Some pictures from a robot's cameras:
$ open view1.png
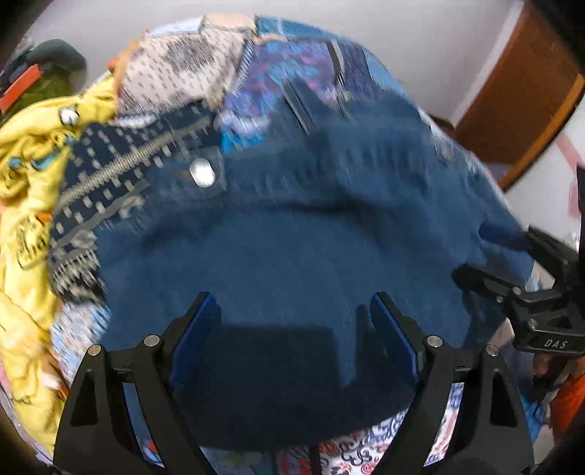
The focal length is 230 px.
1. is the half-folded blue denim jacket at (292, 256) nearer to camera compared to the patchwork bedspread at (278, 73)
Yep
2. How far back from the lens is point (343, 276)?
From where the picture was taken, point (343, 276) is about 14.9 cm away.
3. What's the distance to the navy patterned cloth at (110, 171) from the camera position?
In camera coordinates, the navy patterned cloth at (110, 171) has a depth of 17.4 cm.
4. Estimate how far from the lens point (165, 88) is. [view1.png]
Point (165, 88) has a depth from the camera of 27.3 cm.
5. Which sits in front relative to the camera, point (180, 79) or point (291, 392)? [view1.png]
Of point (291, 392) and point (180, 79), the one nearer the lens is point (291, 392).
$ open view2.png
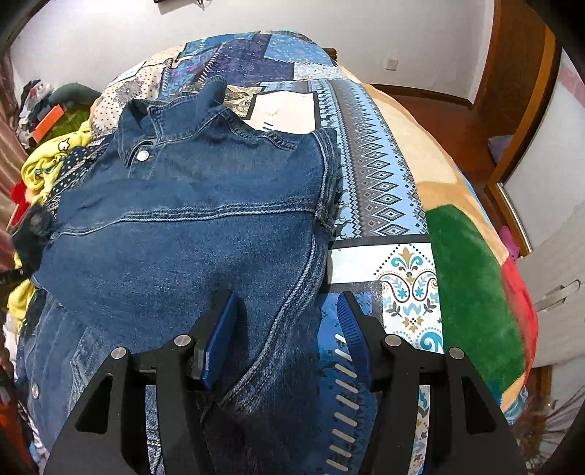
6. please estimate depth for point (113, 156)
Point (113, 156) is at a depth of 25.7 cm.
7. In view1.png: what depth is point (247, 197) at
The z-distance from the camera to point (247, 197) is 17.1 cm.
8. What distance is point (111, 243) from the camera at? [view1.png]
Judging by eye, point (111, 243) is 14.0 cm from the camera.
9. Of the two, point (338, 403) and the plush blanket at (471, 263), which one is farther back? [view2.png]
Of the pair point (338, 403) and the plush blanket at (471, 263), the one farther out is the plush blanket at (471, 263).
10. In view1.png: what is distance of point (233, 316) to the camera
From the lens, point (233, 316) is about 13.5 cm away.
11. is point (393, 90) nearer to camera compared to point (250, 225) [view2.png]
Nope
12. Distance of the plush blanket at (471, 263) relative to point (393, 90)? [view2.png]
Measured point to point, point (393, 90) and the plush blanket at (471, 263) are 174.2 cm apart.
